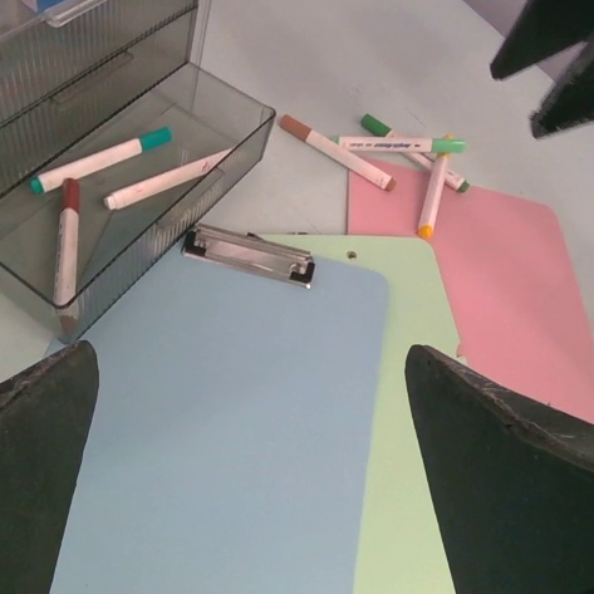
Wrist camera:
### Would a person carrying the green board at (401, 568) over to the pink board at (511, 289) have to move it toward the right or the left side of the photo?
Right

### To close up the space between the gripper and the teal-capped marker at (108, 157), which way should the gripper move sideways?
Left

### Image question: is the pink board at (511, 289) up or down from the green board at (401, 568)?
Up

